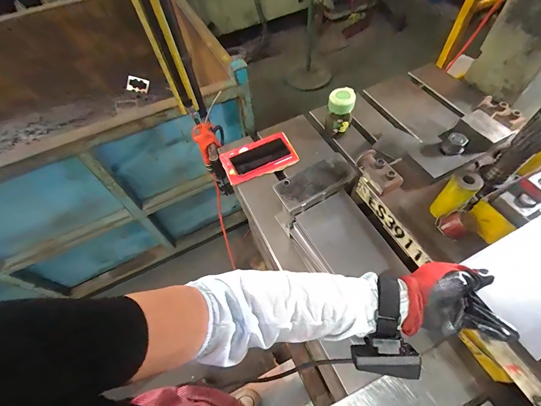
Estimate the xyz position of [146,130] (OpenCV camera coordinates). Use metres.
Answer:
(-0.428, -0.252, 0.961)

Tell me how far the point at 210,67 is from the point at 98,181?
0.67 m

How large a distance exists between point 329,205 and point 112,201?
96.1cm

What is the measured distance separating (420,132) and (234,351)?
777 mm

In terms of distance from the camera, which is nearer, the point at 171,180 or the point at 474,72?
the point at 474,72

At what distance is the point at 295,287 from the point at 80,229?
1.21 meters

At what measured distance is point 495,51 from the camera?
80.1 cm

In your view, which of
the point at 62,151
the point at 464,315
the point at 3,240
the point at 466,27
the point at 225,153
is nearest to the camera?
the point at 464,315

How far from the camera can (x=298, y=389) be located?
1140 millimetres

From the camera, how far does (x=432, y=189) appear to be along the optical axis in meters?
0.53

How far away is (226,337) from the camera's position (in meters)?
0.28

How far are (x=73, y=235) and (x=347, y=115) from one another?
1.19m

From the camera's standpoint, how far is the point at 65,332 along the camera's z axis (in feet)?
0.79

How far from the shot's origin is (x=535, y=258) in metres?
0.37

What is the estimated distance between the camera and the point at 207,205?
56.56 inches

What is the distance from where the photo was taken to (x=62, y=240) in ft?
3.89

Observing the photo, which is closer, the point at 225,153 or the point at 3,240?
the point at 225,153

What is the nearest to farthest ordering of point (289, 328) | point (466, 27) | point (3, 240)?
point (289, 328) < point (466, 27) < point (3, 240)

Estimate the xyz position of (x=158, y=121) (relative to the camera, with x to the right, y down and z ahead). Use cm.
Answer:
(-38.5, -28.0, 95.3)

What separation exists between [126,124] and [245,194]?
0.48 meters

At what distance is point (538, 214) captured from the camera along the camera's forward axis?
0.40 m

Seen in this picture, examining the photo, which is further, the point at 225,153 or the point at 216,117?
the point at 216,117

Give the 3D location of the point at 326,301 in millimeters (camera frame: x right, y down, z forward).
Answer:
(64, 112, 318)
